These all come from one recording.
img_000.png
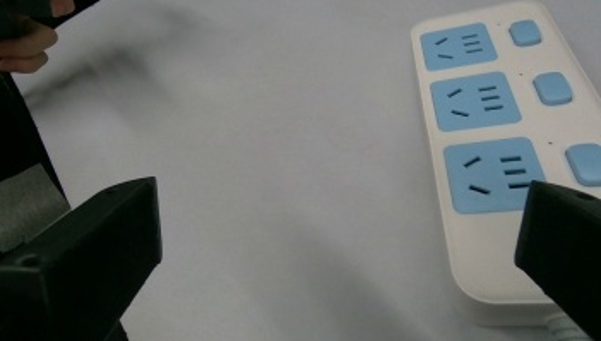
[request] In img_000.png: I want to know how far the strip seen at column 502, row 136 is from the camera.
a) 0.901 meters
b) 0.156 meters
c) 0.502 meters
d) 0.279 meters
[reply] b) 0.156 meters
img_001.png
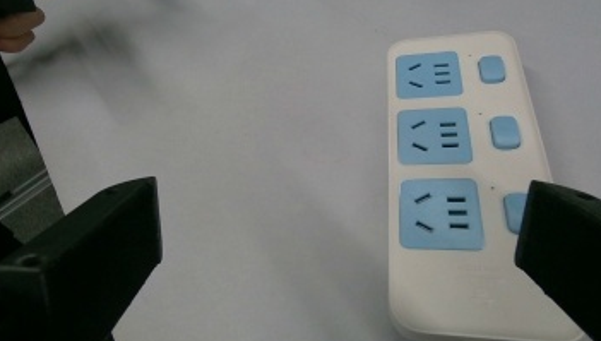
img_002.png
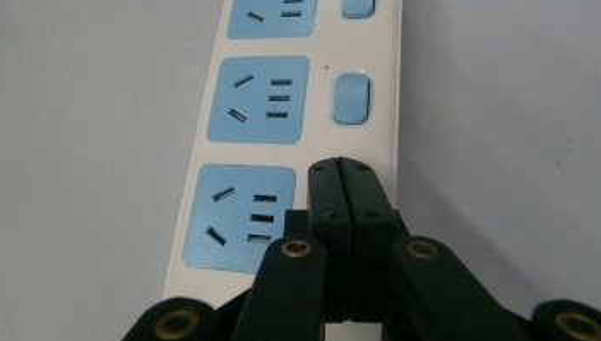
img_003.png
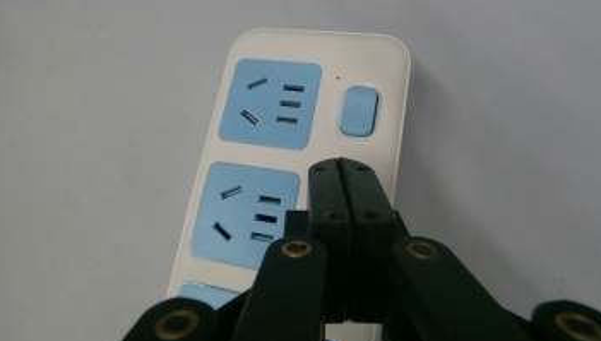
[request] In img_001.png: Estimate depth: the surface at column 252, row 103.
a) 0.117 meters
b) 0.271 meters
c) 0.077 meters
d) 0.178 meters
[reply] b) 0.271 meters
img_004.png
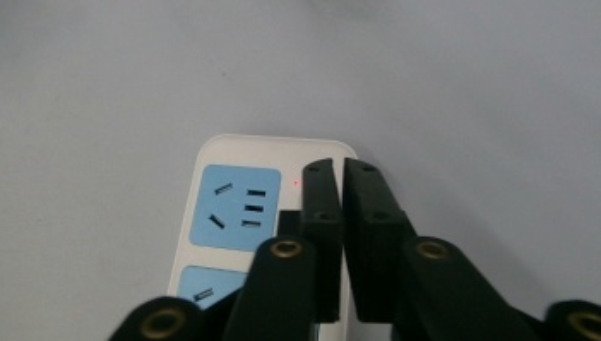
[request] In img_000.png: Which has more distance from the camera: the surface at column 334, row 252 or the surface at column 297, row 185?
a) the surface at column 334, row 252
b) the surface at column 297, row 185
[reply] b) the surface at column 297, row 185
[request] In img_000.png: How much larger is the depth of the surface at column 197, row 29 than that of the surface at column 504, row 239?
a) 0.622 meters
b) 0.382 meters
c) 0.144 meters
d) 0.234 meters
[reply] d) 0.234 meters
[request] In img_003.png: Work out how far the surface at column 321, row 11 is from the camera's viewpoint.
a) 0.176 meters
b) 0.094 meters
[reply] a) 0.176 meters
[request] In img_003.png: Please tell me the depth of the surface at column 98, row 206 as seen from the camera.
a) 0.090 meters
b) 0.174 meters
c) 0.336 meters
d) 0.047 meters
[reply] b) 0.174 meters
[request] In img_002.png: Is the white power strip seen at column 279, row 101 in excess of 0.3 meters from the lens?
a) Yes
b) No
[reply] b) No
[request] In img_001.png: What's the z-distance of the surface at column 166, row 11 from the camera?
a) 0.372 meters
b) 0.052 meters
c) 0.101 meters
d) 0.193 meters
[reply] a) 0.372 meters
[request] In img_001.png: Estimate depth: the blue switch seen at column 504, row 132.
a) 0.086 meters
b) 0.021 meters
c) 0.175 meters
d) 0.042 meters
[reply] c) 0.175 meters
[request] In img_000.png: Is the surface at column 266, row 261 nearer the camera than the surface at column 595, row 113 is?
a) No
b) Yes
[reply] a) No
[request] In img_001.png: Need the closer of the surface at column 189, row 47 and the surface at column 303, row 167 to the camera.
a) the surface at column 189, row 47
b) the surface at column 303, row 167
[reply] b) the surface at column 303, row 167
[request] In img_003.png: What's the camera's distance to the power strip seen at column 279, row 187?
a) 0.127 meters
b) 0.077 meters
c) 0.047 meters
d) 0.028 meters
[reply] a) 0.127 meters
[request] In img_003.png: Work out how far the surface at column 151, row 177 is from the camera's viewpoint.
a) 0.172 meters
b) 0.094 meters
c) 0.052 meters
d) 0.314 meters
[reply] a) 0.172 meters
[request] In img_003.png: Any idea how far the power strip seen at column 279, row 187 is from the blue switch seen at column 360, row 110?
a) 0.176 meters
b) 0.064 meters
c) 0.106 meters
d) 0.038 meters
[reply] d) 0.038 meters
